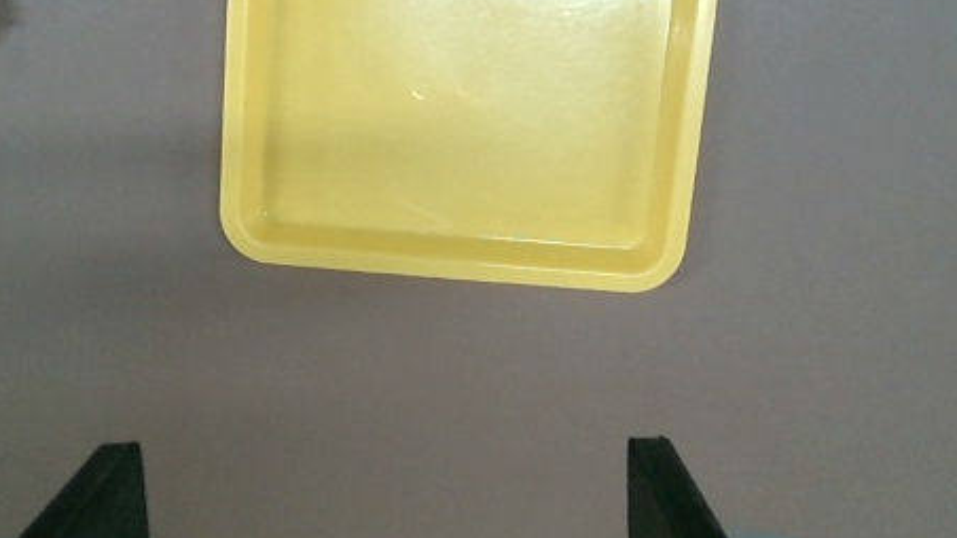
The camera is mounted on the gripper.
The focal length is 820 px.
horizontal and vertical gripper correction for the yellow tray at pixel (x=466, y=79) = 3.4 centimetres to the right / 6.4 centimetres up
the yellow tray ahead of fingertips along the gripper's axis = 44.1 centimetres
